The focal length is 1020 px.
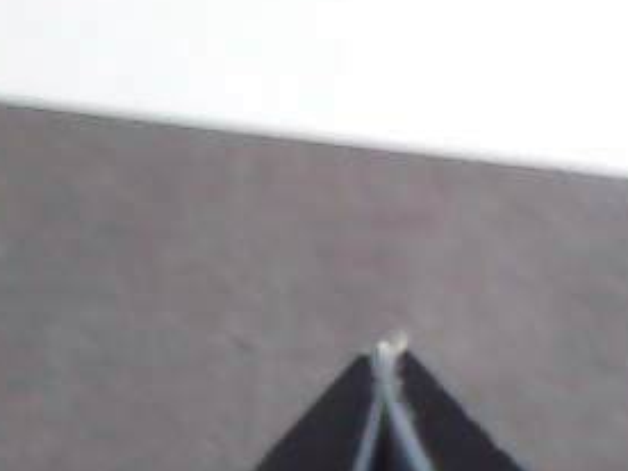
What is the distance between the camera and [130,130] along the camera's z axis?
781 millimetres

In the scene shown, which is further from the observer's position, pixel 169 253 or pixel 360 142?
pixel 360 142

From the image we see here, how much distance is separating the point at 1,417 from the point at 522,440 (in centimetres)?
25.7

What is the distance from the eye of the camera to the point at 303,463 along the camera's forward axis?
0.10 m

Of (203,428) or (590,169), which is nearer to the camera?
(203,428)

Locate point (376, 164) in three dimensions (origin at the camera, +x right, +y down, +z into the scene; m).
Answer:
(0.049, -0.056, 0.807)

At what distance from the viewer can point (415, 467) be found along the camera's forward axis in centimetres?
10.1

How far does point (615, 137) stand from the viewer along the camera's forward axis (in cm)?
82.9

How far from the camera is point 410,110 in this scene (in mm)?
807

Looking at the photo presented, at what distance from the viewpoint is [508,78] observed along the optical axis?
2.618 feet

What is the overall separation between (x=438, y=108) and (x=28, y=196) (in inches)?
12.64

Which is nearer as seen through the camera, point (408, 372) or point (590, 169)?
point (408, 372)

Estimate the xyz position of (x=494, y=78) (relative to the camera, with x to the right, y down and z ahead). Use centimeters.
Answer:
(14.3, -12.4, 79.7)

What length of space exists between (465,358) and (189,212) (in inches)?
8.34

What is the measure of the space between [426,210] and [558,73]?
164 mm

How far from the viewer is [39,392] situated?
1.665ft

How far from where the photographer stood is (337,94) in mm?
796

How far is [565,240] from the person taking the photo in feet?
2.45

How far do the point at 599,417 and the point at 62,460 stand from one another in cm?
28.3

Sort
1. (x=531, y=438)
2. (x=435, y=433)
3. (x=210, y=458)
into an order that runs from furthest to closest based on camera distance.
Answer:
(x=531, y=438), (x=210, y=458), (x=435, y=433)

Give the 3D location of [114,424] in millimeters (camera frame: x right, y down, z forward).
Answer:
(-93, 88, 497)

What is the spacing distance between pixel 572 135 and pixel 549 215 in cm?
8.5

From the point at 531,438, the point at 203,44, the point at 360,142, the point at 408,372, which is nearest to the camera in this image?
the point at 408,372
